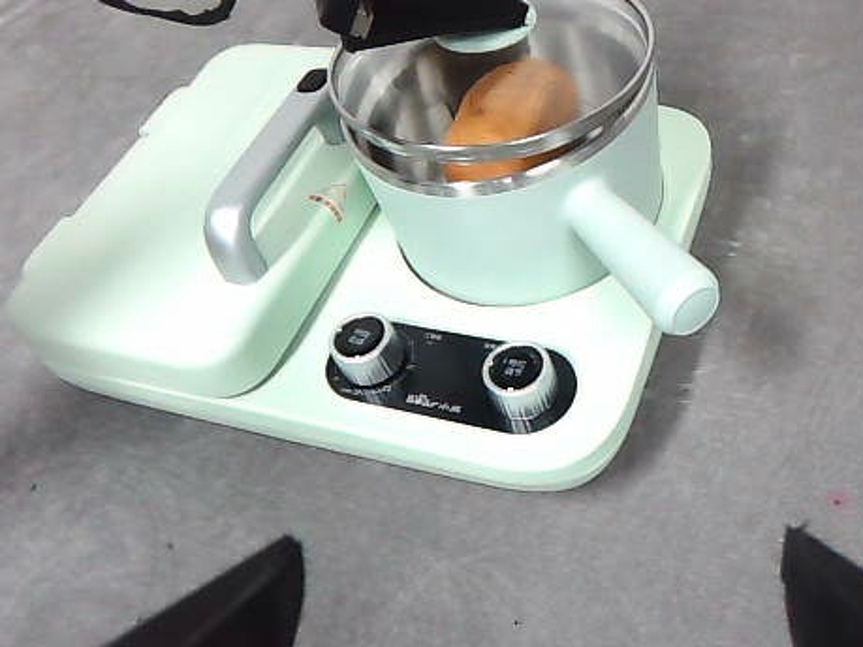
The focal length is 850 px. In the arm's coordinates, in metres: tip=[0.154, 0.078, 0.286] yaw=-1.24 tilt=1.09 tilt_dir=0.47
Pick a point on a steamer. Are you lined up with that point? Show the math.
Steamer: pixel (506, 220)
Spot straight below the gripper: below the image
Error right in the image ≈ -0.051 m
Error up in the image ≈ 0.242 m
Image right, in the arm's axes = (cos(yaw), sin(yaw)) = (cos(-1.24), sin(-1.24)) = (0.325, -0.946)
Image up, in the arm's axes = (-sin(yaw), cos(yaw)) = (0.946, 0.325)
Move = error right × image right + error up × image up = -0.051 × (0.325, -0.946) + 0.242 × (0.946, 0.325) = (0.212, 0.127) m
Target = tip + move = (0.154, 0.078) + (0.212, 0.127) = (0.366, 0.205) m
Length of the move = √(0.212² + 0.127²) = 0.247 m
Lined up (within 0.02 m)? 0.247 ≥ 0.02, so no
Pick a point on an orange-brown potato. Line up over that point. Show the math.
Orange-brown potato: pixel (510, 106)
Spot straight below the gripper: below the image
Error right in the image ≈ -0.044 m
Error up in the image ≈ 0.299 m
Image right, in the arm's axes = (cos(yaw), sin(yaw)) = (cos(-1.24), sin(-1.24)) = (0.325, -0.946)
Image up, in the arm's axes = (-sin(yaw), cos(yaw)) = (0.946, 0.325)
Move = error right × image right + error up × image up = -0.044 × (0.325, -0.946) + 0.299 × (0.946, 0.325) = (0.269, 0.139) m
Target = tip + move = (0.154, 0.078) + (0.269, 0.139) = (0.423, 0.217) m
Length of the move = √(0.269² + 0.139²) = 0.303 m
Already lined up (within 0.02 m)? 0.303 ≥ 0.02, so no
